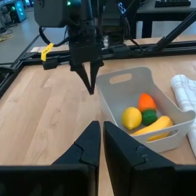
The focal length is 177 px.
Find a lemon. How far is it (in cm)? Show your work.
Location: (131, 116)
Opposite edges: (127, 108), (136, 127)
Apparent span = sqrt((136 - 127)^2 + (127 - 108)^2) = 21 px
True span: about 4.4 cm
Depth = focal length * true span / apparent span = 177 * 4.4 / 21 = 37.1 cm
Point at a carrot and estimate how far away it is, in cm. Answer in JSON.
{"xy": [146, 102], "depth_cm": 38.9}
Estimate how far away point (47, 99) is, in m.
0.51
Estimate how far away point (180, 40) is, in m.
0.67
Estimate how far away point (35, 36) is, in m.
3.60
